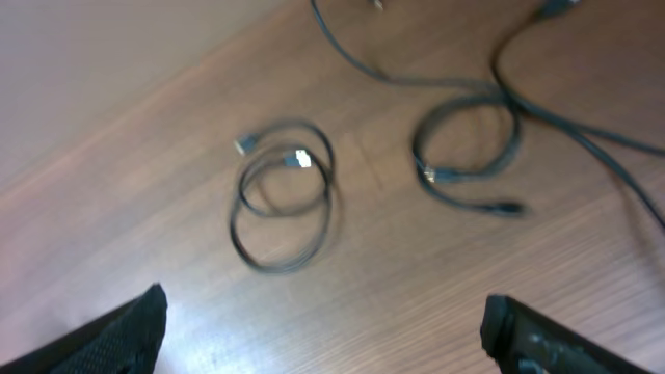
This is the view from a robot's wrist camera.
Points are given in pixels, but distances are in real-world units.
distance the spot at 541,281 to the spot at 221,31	22.4 inches
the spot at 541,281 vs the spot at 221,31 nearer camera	The spot at 541,281
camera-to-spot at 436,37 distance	17.4 inches
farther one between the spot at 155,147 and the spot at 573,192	The spot at 155,147
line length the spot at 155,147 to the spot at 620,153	23.6 inches
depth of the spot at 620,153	12.8 inches
